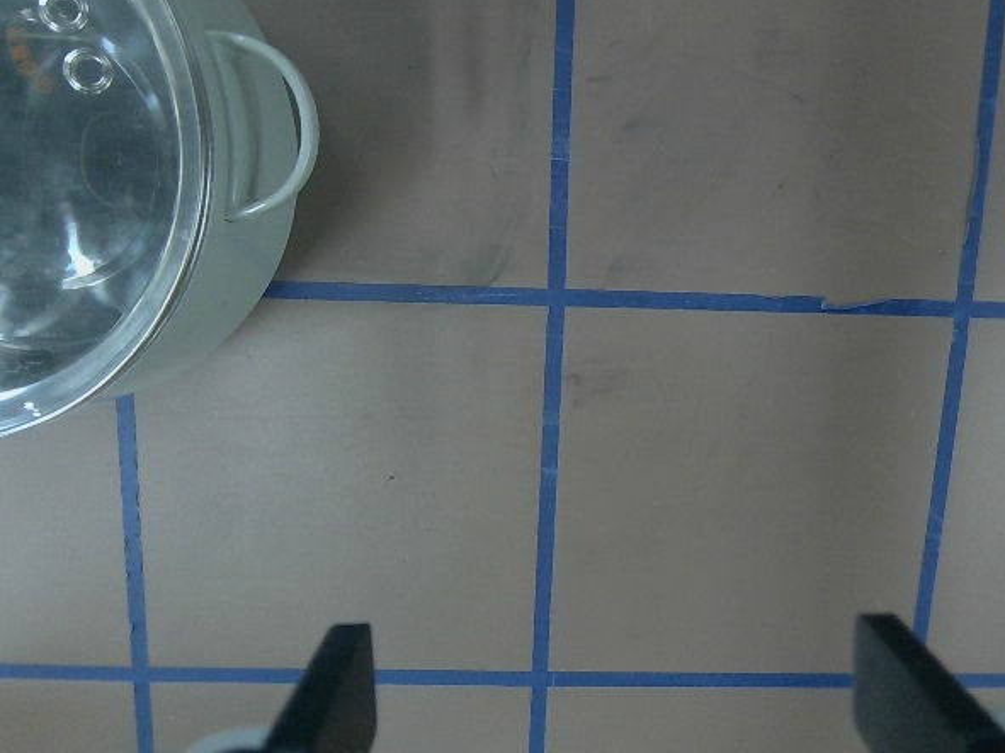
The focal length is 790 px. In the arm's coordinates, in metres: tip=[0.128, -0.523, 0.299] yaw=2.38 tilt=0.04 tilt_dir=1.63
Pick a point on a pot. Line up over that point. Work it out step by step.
Pot: pixel (157, 162)
Going straight down, the gripper lands at: (555, 385)
Offset right in the image ≈ -0.193 m
Offset up in the image ≈ 0.123 m
Image right, in the arm's axes = (cos(yaw), sin(yaw)) = (cos(2.38), sin(2.38)) = (-0.724, 0.690)
Image up, in the arm's axes = (-sin(yaw), cos(yaw)) = (-0.690, -0.724)
Move = offset right × image right + offset up × image up = -0.193 × (-0.724, 0.690) + 0.123 × (-0.690, -0.724) = (0.055, -0.222) m
Target = tip + move = (0.128, -0.523) + (0.055, -0.222) = (0.183, -0.745) m
Length of the move = √(0.055² + (-0.222)²) = 0.229 m
Lined up before the move (within 0.02 m)? 0.229 ≥ 0.02, so no
